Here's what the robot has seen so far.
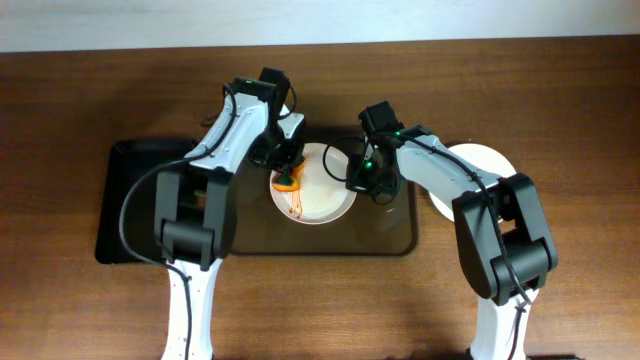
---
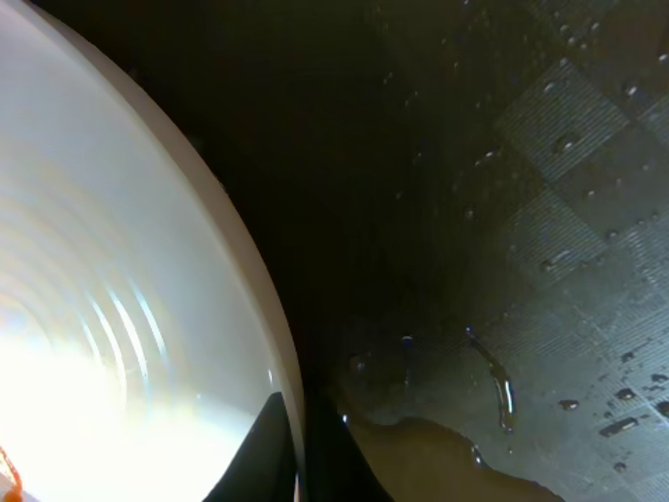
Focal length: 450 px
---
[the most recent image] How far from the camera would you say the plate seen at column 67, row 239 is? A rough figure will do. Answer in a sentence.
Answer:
Looking through the camera, the plate seen at column 67, row 239 is about 4 inches away.
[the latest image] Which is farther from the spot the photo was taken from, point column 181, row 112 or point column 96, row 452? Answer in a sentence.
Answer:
Out of point column 181, row 112 and point column 96, row 452, the one further from the camera is point column 96, row 452.
